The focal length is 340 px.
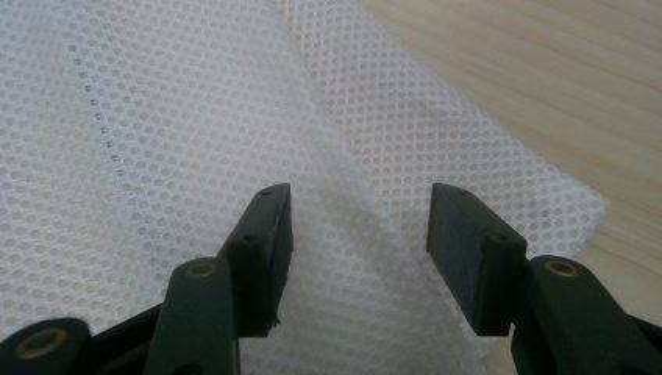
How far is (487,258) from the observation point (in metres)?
0.069

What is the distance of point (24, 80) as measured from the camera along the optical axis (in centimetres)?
13.5

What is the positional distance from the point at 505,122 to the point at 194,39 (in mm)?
136

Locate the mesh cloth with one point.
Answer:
(195, 125)

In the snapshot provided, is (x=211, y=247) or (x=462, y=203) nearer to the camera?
(x=462, y=203)

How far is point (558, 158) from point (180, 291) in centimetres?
14.7

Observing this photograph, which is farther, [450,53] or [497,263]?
[450,53]

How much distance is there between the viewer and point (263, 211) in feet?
0.273

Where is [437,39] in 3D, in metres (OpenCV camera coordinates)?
(0.046, -0.064, 0.146)

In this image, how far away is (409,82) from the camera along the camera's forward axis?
14.1 cm

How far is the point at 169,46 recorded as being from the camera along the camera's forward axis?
5.64 inches

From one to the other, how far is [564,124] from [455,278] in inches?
4.07

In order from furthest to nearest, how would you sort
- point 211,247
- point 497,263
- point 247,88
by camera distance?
point 247,88, point 211,247, point 497,263

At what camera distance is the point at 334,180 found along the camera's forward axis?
13.3 centimetres

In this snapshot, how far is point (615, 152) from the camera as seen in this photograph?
0.458 feet

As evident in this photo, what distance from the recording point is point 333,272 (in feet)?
0.408

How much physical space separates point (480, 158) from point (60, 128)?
168 millimetres

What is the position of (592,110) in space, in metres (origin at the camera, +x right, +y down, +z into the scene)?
(0.112, -0.033, 0.144)
